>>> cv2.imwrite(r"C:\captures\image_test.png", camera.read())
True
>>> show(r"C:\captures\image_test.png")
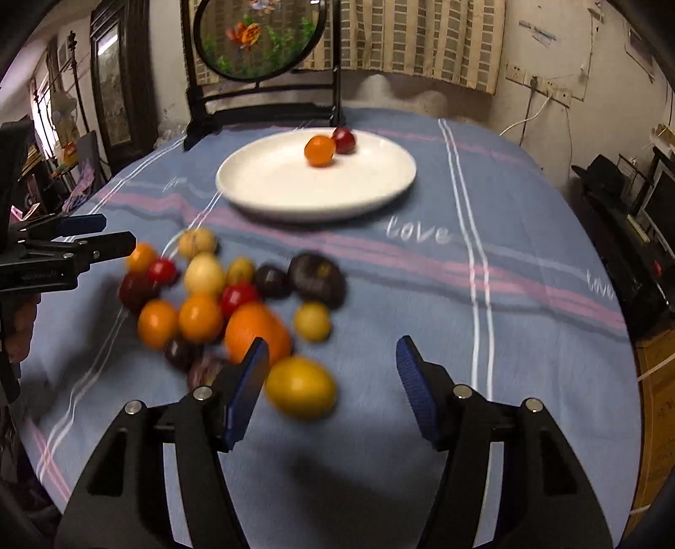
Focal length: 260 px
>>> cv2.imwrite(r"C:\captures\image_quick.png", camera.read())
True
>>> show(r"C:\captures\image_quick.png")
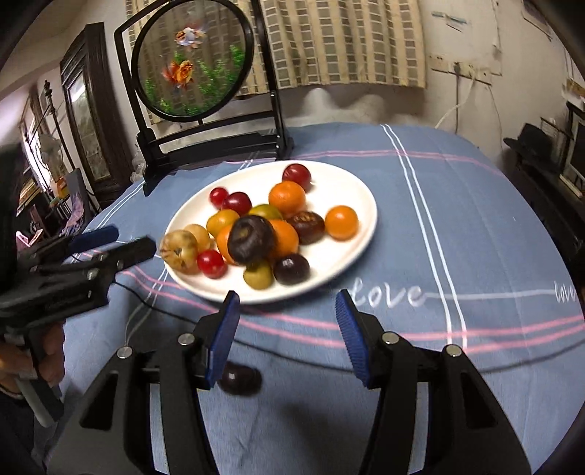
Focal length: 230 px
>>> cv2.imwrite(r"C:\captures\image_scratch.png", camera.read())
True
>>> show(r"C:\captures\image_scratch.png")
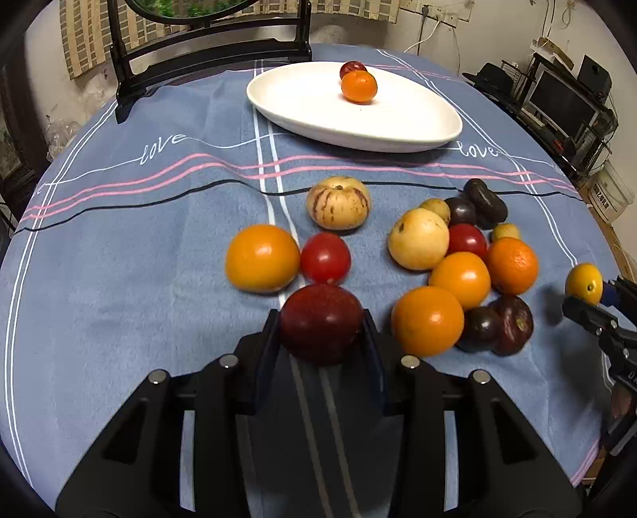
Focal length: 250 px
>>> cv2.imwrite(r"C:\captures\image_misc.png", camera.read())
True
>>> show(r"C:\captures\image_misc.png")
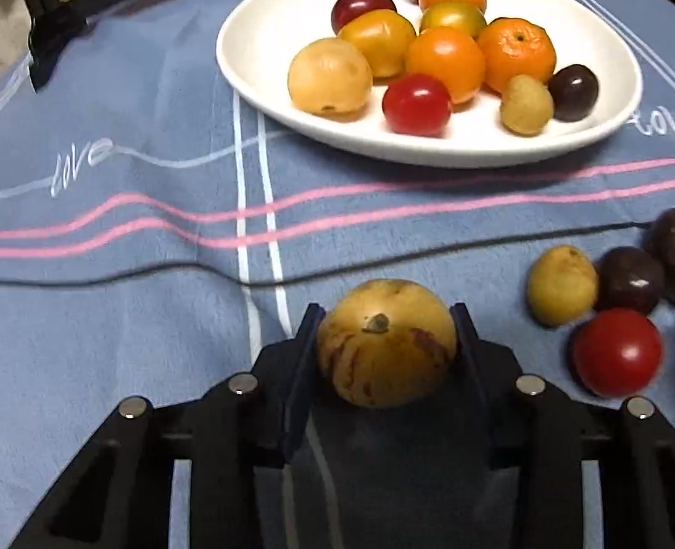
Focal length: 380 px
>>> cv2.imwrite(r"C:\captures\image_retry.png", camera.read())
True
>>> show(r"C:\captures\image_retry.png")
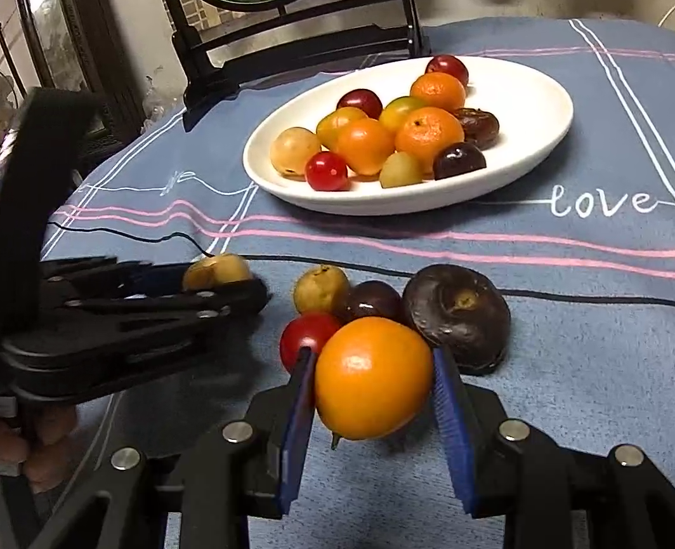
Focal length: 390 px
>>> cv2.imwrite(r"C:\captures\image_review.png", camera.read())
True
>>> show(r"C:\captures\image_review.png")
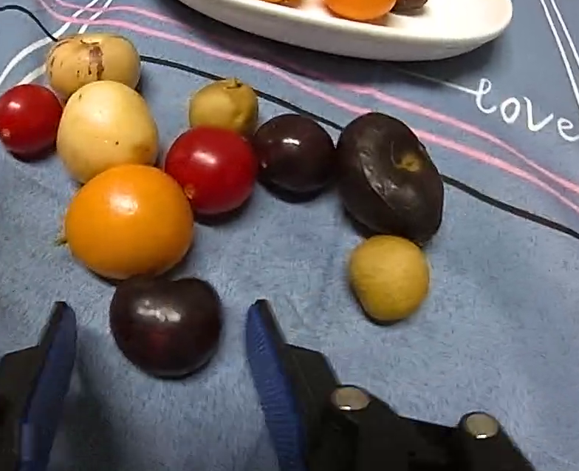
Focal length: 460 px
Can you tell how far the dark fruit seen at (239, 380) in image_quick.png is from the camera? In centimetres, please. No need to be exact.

The dark fruit seen at (239, 380) in image_quick.png sits about 13 cm away.

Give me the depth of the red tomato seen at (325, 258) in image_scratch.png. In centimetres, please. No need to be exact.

Roughly 13 cm from the viewpoint.

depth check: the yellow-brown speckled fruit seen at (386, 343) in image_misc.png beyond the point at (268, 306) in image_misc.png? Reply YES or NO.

NO

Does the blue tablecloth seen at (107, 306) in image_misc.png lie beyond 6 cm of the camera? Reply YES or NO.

YES

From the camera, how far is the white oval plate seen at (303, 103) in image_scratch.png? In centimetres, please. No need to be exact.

It's about 25 cm away.

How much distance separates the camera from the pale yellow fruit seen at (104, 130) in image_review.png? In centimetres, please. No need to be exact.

Maybe 13 cm.

